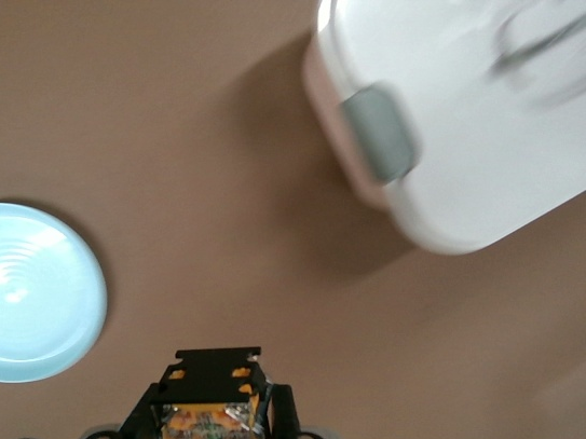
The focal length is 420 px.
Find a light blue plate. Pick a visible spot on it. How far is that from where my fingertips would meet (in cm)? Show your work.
Where the fingertips would meet: at (217, 421), depth ≈ 16.4 cm
Light blue plate: at (4, 290), depth ≈ 42.3 cm
Ahead = object depth - fingertip depth = 42.3 - 16.4 = 25.9 cm
Right of the fingertips ≈ -23.3 cm
Down from the fingertips ≈ -3.5 cm
Total distance = √(ahead² + right² + down²) = √(25.9² + (-23.3)² + (-3.5)²) = 35.0 cm
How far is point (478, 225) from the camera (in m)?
0.31
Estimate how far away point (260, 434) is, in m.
0.12
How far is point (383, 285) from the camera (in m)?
0.48
